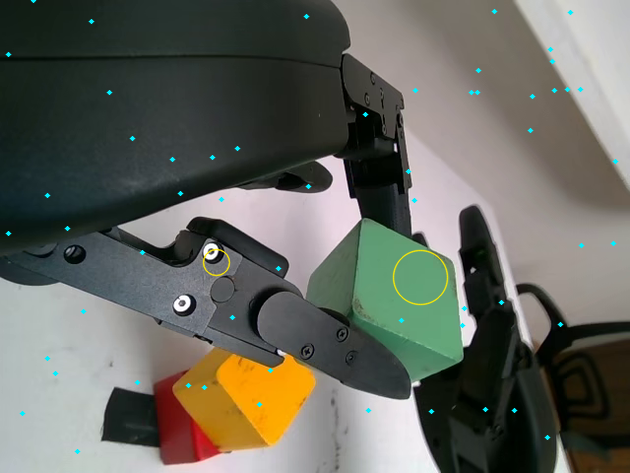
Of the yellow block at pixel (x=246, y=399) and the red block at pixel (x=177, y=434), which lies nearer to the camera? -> the yellow block
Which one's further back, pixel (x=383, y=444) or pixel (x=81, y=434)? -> pixel (x=383, y=444)
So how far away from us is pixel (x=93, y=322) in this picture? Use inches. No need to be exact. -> 9 inches
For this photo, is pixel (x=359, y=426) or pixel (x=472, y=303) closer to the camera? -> pixel (x=472, y=303)
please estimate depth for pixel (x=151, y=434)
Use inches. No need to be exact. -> 9 inches
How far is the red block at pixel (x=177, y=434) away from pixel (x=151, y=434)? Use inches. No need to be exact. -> 1 inch
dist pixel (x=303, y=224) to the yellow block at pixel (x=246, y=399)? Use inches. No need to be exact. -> 10 inches
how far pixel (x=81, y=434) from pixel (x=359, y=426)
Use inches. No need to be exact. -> 9 inches
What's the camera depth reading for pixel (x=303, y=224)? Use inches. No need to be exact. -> 16 inches
